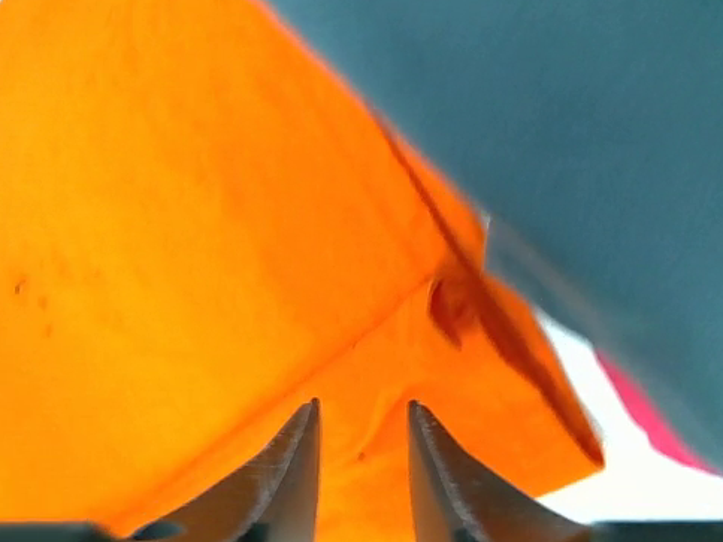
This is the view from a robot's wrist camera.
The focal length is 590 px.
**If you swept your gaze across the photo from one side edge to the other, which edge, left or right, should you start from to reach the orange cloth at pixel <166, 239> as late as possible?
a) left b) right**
b

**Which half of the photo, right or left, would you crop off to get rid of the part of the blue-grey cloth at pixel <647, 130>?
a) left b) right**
b

